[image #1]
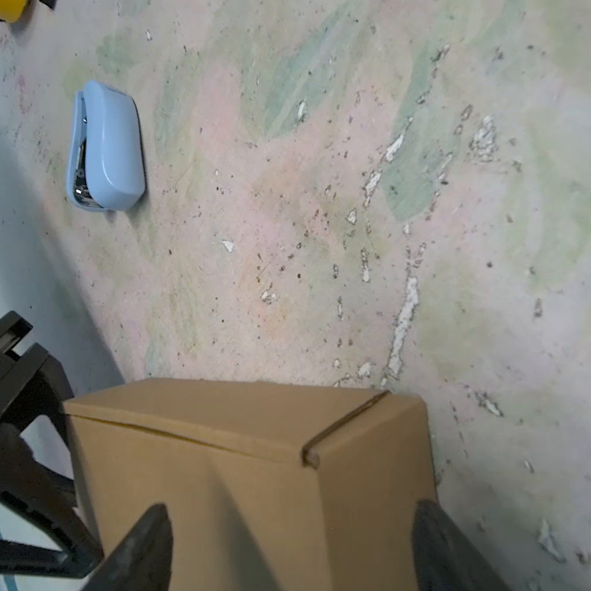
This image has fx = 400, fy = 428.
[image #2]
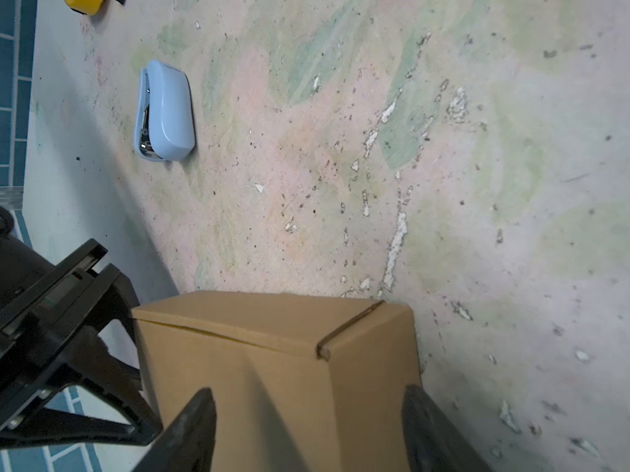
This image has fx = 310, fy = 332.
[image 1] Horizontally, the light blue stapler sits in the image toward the left.
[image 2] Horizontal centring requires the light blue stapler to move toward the right.
